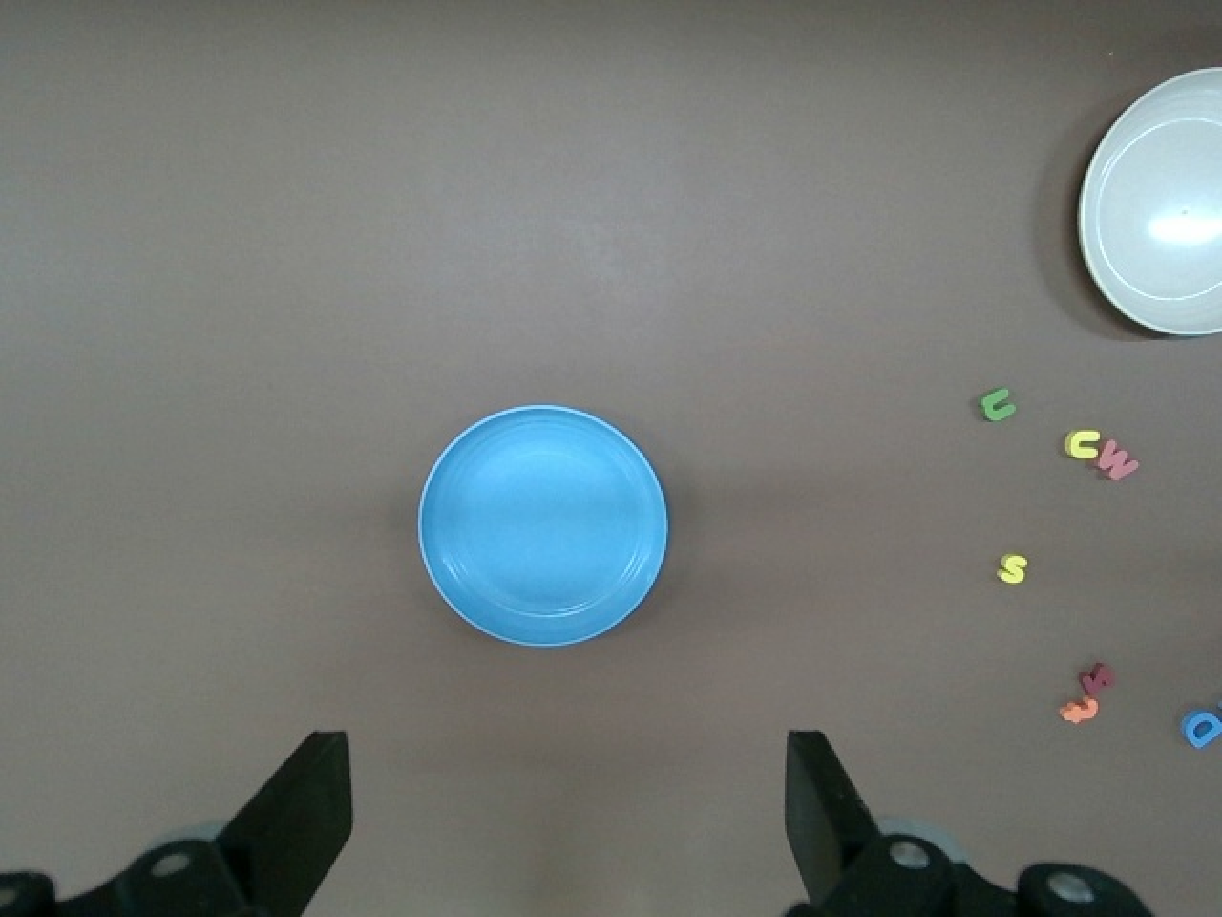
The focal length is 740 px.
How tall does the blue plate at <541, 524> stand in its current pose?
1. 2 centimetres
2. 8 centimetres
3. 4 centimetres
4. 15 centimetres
1. 2 centimetres
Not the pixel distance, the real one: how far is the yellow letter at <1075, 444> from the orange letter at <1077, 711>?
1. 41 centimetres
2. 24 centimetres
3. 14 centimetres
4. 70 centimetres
2. 24 centimetres
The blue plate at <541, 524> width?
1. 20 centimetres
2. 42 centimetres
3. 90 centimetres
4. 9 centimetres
1. 20 centimetres
